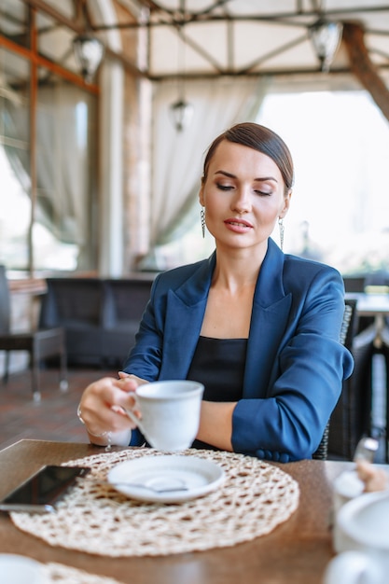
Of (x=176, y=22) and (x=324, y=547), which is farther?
(x=176, y=22)

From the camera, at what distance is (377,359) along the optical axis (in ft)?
22.1

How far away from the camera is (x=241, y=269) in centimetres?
155

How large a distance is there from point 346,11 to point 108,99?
2.95 m

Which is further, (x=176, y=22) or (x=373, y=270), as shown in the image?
(x=373, y=270)

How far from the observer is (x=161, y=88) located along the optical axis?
28.7 ft

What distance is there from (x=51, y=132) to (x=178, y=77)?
2.62 meters

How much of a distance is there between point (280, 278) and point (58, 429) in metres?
2.73

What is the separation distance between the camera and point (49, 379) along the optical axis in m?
5.37

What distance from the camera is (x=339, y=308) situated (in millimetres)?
1445

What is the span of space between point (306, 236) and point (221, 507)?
461 cm

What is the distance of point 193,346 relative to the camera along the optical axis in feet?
4.95

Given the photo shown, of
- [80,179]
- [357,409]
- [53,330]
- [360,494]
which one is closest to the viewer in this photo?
[360,494]

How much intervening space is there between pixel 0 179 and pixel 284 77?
14.6ft

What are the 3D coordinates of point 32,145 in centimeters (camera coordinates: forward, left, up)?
(618, 159, 144)

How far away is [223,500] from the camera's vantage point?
3.08ft

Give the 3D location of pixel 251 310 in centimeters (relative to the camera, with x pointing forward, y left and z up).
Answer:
(151, -14, -4)

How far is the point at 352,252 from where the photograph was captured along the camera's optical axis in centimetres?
844

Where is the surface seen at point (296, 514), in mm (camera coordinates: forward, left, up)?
(897, -145, -317)

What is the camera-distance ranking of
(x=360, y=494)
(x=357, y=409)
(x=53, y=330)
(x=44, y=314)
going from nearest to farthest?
1. (x=360, y=494)
2. (x=357, y=409)
3. (x=53, y=330)
4. (x=44, y=314)

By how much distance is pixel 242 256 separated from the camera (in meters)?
1.52

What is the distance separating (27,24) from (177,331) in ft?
18.2

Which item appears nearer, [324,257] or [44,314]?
[44,314]
